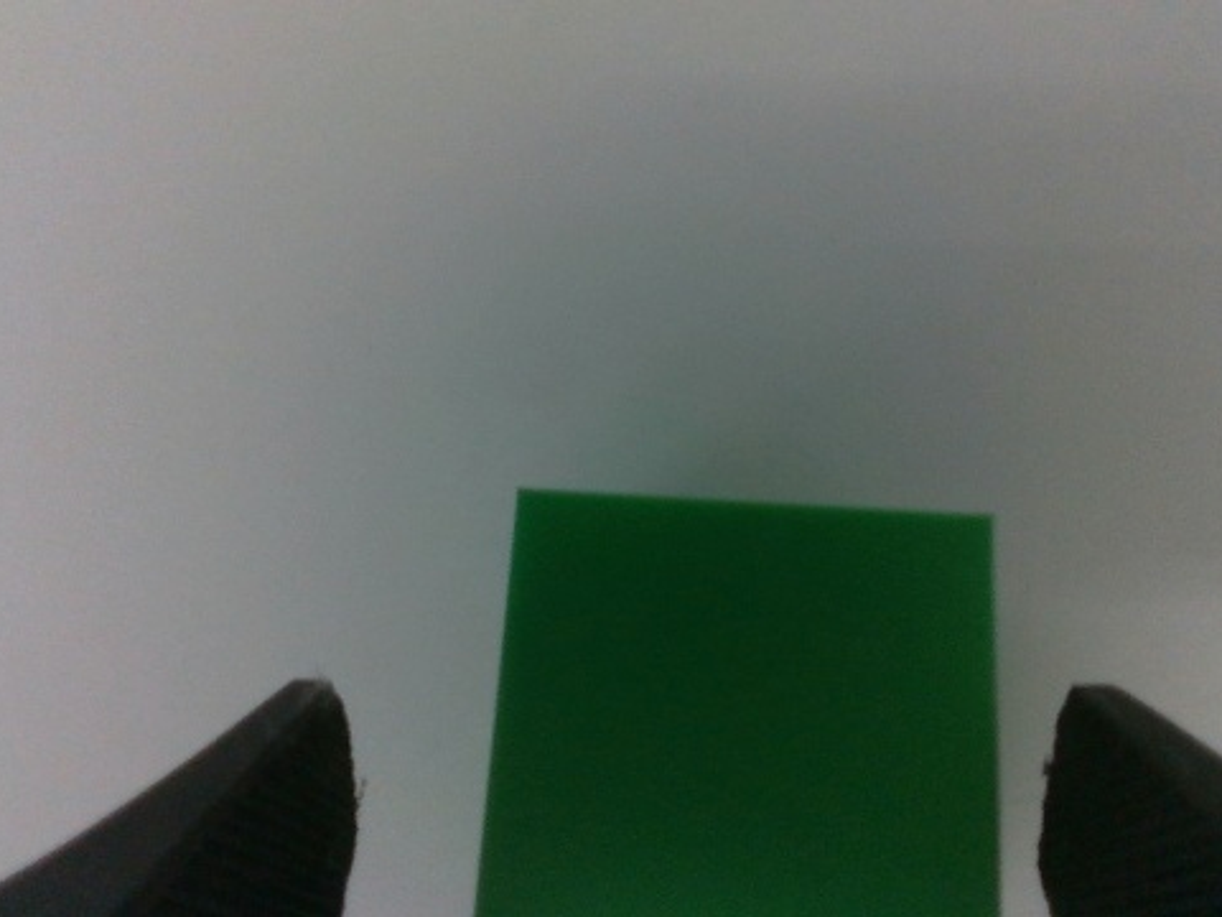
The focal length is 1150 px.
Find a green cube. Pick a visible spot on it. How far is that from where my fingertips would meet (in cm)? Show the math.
Where the fingertips would meet: at (690, 775), depth ≈ 11.9 cm
Green cube: at (747, 755), depth ≈ 11.9 cm
Ahead = object depth - fingertip depth = 11.9 - 11.9 = 0.0 cm
Right of the fingertips ≈ 0.6 cm
Down from the fingertips ≈ -0.2 cm
Distance = √(ahead² + right² + down²) = √(0.0² + 0.6² + (-0.2)²) = 0.6 cm
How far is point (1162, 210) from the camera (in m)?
0.18
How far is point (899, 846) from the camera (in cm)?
11.6
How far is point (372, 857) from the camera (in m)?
0.16
